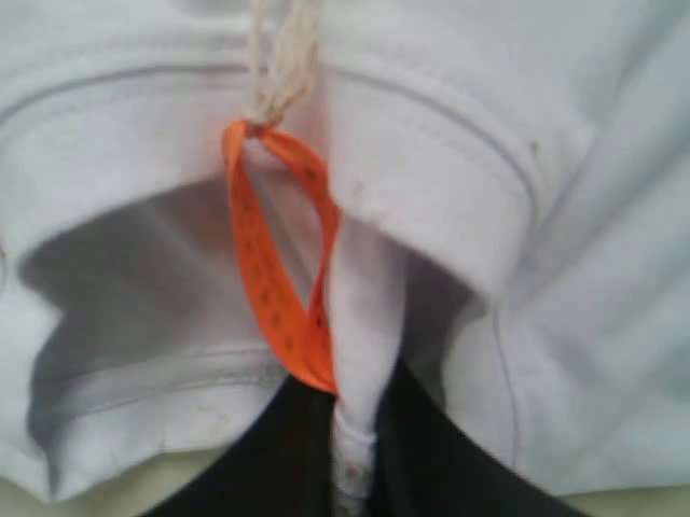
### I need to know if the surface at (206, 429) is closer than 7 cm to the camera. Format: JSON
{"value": false}

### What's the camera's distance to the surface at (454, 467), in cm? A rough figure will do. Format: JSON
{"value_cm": 7}

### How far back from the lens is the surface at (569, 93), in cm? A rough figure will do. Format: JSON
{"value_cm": 10}

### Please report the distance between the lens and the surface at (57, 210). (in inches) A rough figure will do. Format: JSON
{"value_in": 4}

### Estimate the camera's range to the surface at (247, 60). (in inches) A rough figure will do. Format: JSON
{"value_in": 4}

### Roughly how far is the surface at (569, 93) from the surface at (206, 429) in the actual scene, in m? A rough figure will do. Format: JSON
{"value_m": 0.11}

